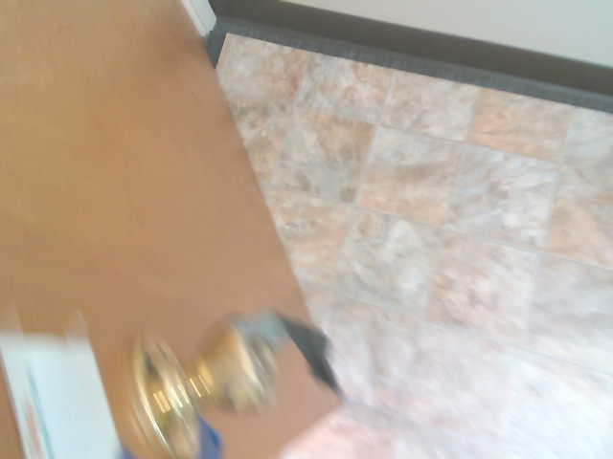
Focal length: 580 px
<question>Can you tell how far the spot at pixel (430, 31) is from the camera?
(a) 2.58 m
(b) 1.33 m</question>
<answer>b</answer>
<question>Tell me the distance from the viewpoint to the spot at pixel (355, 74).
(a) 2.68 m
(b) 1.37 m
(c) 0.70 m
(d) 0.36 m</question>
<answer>b</answer>
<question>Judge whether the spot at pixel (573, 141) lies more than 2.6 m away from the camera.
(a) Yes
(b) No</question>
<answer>b</answer>
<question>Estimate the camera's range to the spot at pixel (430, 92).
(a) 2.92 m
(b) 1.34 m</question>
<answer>b</answer>
